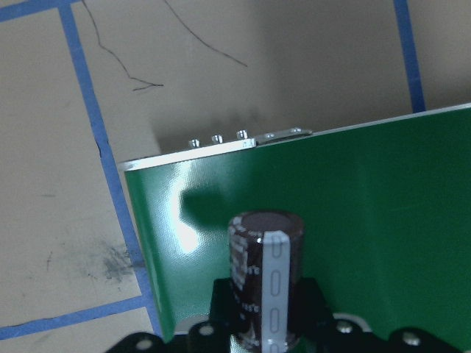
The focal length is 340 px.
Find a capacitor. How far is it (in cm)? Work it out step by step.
Pixel: (266, 238)
Edges: (231, 281), (298, 281)
Span in the image = 298 − 231 = 67 px
True span ≈ 2.7 cm
Distance from the camera = focal length × true span / span in the image = 340 × 2.7 / 67 = 13.7 cm
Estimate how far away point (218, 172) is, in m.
0.20
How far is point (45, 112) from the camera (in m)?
0.26
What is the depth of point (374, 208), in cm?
20.6
